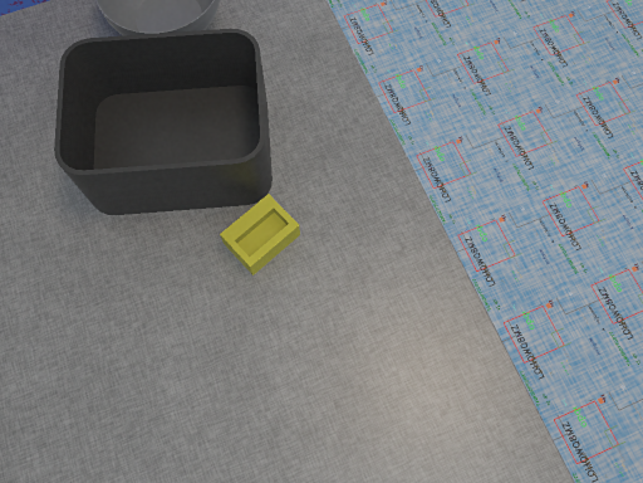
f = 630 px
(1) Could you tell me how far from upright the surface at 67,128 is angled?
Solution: 1 degree
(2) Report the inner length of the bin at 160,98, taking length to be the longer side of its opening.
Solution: 19.0 cm
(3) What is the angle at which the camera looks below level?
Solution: 70 degrees
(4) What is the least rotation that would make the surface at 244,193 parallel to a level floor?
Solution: 90 degrees
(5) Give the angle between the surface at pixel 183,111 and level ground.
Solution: 0 degrees
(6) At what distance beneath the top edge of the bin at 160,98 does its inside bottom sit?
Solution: 9.5 cm
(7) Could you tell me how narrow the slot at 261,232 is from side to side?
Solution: 2.4 cm
